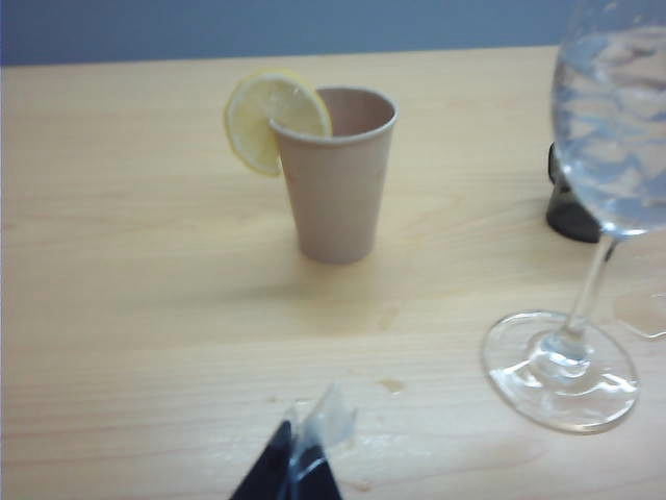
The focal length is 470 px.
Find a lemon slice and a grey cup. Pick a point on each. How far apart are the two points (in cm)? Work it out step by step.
Lemon slice: at (272, 94), depth ≈ 26.1 cm
Grey cup: at (334, 174), depth ≈ 25.9 cm
Difference in the image plane ≈ 5.6 cm
Depth difference = 26.1 - 25.9 = 0.2 cm
Total distance = √(difference in the image plane² + depth difference²) = √(5.6² + 0.2²) = 5.6 cm
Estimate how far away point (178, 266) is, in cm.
31.2
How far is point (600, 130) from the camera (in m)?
0.161
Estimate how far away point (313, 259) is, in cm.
31.4
